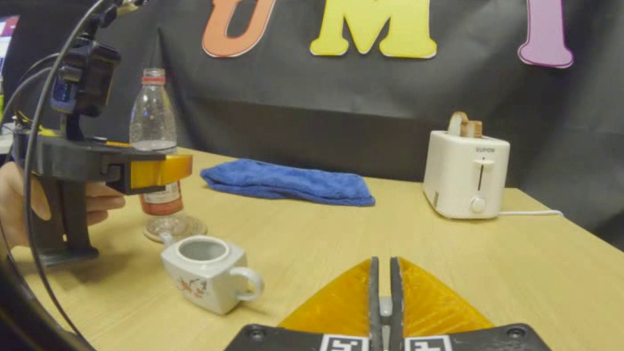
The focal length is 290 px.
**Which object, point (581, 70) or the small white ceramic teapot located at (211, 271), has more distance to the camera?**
point (581, 70)

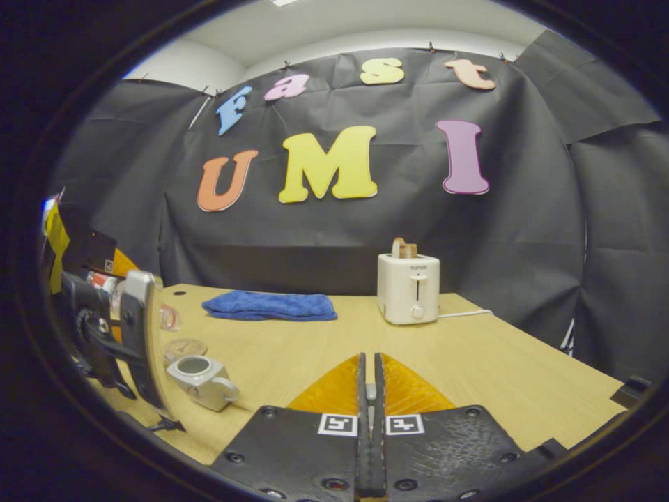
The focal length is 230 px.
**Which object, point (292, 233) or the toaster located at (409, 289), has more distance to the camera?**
point (292, 233)

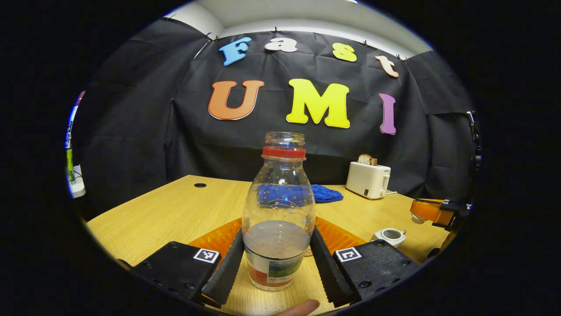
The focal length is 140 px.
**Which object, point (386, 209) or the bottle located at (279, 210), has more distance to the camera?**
point (386, 209)

